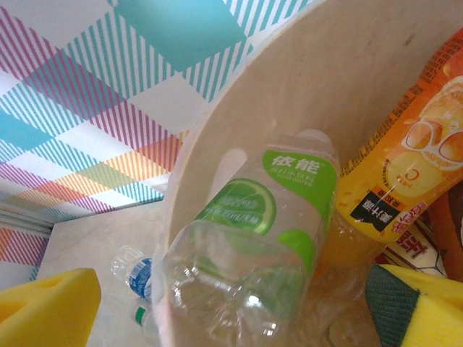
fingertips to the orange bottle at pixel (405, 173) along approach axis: 8.6 cm.
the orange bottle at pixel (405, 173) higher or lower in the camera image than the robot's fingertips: Higher.
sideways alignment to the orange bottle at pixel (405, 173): 10.6 cm right.
